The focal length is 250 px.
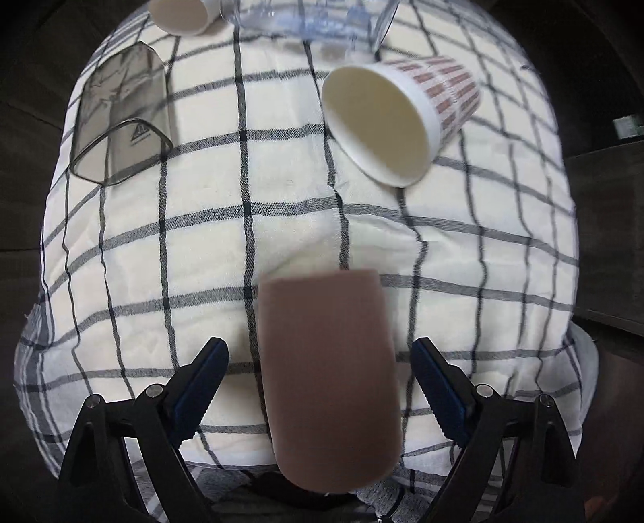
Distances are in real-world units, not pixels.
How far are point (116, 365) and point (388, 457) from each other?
209mm

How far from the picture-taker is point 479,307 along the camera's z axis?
160 mm

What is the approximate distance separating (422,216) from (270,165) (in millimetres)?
104

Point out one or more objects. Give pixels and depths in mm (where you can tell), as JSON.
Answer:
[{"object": "pink cup", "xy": [328, 378], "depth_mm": 104}, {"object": "patterned paper cup", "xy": [397, 120], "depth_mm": 92}, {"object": "cloth", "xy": [201, 241], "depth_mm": 144}, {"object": "smoky clear container", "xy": [120, 120]}]

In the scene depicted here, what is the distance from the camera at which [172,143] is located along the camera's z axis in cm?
13.5

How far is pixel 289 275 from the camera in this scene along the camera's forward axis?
0.487ft

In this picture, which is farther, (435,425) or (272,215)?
(435,425)

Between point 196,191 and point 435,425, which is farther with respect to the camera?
point 435,425

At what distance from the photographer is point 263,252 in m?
0.147

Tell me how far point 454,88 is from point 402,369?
0.180m

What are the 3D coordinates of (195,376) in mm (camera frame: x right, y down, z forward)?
(-46, 38, 77)

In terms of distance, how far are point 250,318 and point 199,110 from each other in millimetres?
154

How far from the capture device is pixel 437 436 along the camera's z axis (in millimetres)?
169

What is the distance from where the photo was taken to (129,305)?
142mm

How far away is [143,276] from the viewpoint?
0.466 feet

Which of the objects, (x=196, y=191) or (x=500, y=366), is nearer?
(x=196, y=191)

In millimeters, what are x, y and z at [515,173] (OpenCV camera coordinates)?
(172, -87, 153)

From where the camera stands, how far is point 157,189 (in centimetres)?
13.8
